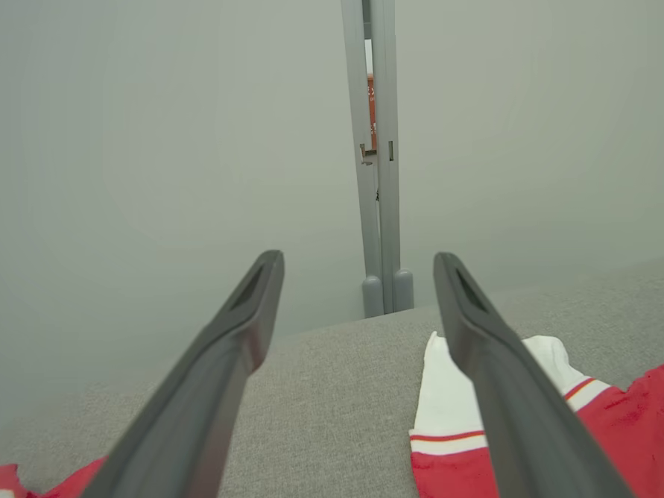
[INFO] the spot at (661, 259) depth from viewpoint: 471 millimeters
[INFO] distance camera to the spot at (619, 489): 48 millimeters
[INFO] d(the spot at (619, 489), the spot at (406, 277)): 696 millimeters
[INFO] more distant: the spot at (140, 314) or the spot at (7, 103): the spot at (140, 314)
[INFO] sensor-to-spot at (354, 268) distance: 709 millimeters
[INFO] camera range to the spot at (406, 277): 735 millimeters
